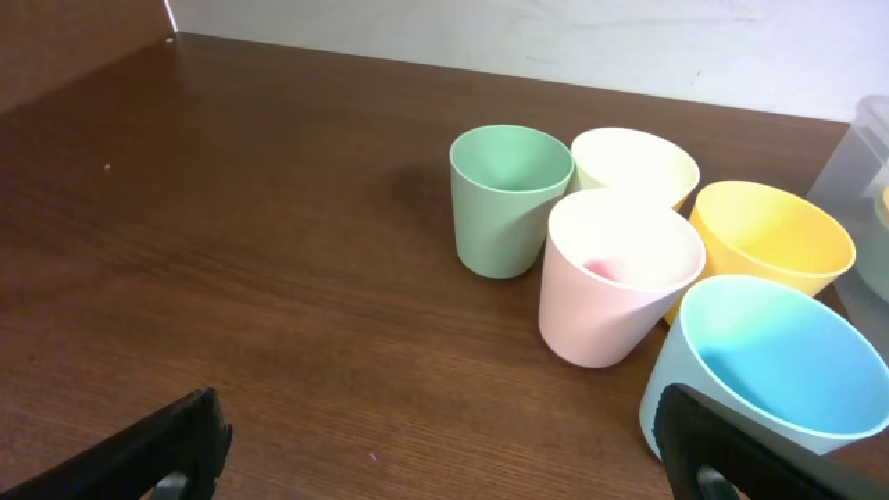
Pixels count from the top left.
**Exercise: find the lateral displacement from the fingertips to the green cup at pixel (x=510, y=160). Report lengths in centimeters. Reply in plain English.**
Measured sideways from the fingers, the position of the green cup at pixel (x=510, y=160) is 4.4 centimeters right.

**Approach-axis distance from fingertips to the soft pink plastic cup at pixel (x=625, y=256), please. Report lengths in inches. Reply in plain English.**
The fingertips would come level with the soft pink plastic cup at pixel (x=625, y=256) after a forward move of 6.7 inches.

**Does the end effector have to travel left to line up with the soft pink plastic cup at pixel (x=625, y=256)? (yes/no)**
no

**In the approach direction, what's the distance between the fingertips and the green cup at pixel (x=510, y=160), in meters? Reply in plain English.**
The gripper's remaining advance to be level with the green cup at pixel (x=510, y=160) is 0.236 meters.

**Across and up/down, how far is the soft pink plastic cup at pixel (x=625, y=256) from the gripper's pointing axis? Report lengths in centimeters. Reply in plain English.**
Aligning the claw with the soft pink plastic cup at pixel (x=625, y=256) in the tool frame takes 10.8 centimeters right and 4.9 centimeters down.

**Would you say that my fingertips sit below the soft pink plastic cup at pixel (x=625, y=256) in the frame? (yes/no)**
Yes.

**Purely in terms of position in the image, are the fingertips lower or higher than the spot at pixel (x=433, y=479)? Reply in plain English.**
The fingertips are higher in the image.

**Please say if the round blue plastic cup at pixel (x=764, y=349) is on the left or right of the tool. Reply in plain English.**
The round blue plastic cup at pixel (x=764, y=349) is positioned to the gripper's right.

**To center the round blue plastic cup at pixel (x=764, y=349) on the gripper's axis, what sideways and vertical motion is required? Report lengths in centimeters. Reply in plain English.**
The sideways and vertical offset from the gripper's axis to the round blue plastic cup at pixel (x=764, y=349) is 15.7 centimeters right and 6.8 centimeters down.

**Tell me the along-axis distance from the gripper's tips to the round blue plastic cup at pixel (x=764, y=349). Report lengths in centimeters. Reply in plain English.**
For the fingertips to be even with the round blue plastic cup at pixel (x=764, y=349), the arm must advance 10.6 centimeters.

